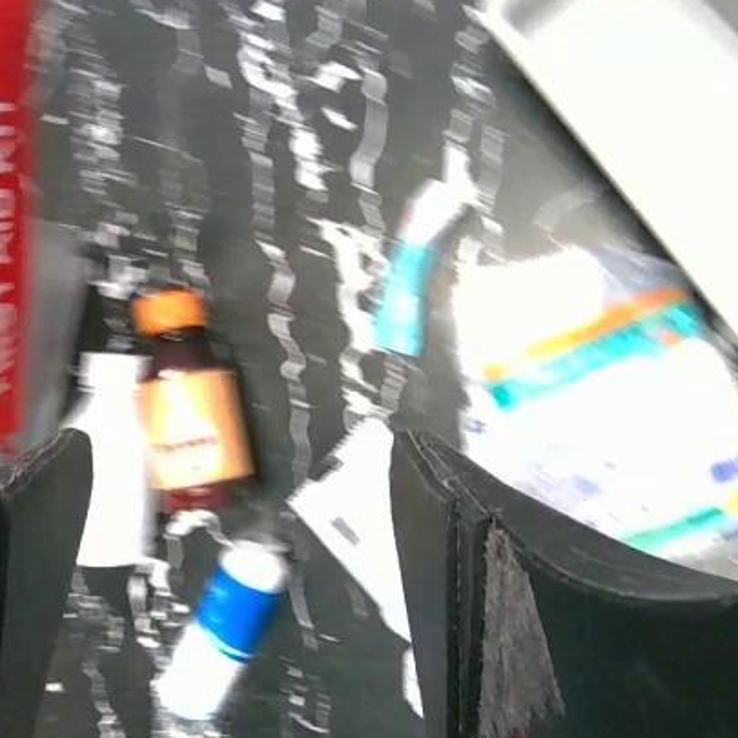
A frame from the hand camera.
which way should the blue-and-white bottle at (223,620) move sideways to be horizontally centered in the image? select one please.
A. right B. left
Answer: A
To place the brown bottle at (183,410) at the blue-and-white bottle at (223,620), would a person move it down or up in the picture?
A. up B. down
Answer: B
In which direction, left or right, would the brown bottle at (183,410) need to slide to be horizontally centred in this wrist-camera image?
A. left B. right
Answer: B
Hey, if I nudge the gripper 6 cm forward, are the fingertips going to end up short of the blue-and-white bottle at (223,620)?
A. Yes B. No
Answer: B
